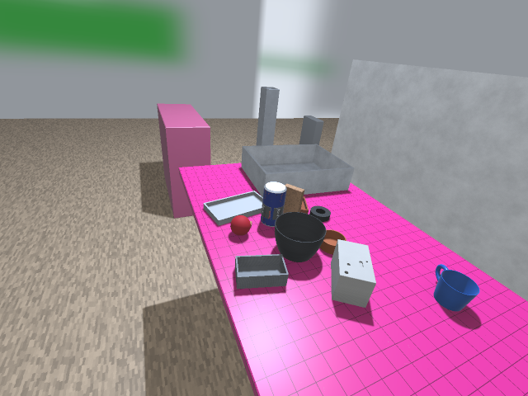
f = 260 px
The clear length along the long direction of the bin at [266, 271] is 105 millimeters.
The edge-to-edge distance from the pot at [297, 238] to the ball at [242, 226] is 75 millimeters.
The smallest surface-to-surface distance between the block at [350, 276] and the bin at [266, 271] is 101 millimeters.
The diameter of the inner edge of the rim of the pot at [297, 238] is 127 millimeters.
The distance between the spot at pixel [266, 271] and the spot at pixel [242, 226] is 141 millimeters.
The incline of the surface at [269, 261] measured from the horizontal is 89°.
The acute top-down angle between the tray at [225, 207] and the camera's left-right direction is 35°.
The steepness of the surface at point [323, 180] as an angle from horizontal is 90°.
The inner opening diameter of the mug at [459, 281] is 70 millimeters.
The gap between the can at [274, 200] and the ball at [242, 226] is 55 millimeters.
